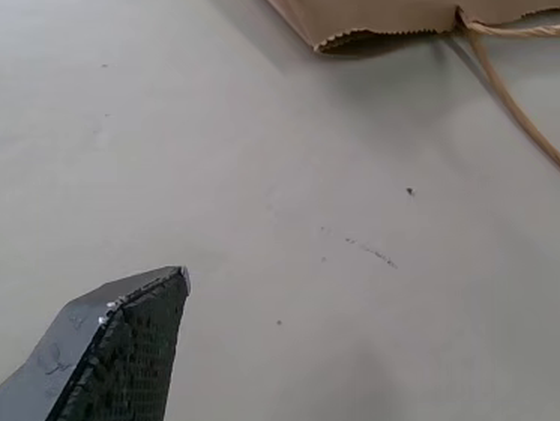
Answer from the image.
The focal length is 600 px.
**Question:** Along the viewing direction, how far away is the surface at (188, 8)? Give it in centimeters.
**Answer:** 19.2 centimeters

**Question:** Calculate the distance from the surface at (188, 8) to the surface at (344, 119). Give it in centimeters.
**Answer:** 6.1 centimeters

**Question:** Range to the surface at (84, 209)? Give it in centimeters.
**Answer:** 14.3 centimeters

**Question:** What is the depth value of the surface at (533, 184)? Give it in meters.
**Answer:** 0.175 meters

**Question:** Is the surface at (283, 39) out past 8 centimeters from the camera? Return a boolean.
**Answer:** true

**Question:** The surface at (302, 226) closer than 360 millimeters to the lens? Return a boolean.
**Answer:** true

